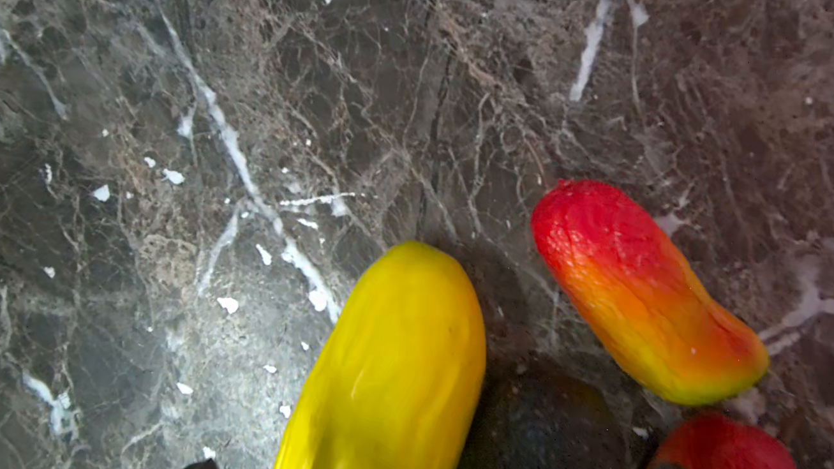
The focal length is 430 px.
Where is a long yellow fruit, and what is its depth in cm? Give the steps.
Location: (373, 439)
Opposite edges: (294, 411), (455, 465)
Size in pixels = sqrt((455 - 294)^2 + (465 - 411)^2) = 170 px
Real size ≈ 5.0 cm
Depth = focal length * real size / size in pixels = 430 * 5.0 / 170 = 12.6 cm
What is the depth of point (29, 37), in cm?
18.5
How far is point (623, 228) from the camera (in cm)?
13.4
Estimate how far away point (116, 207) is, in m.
0.177
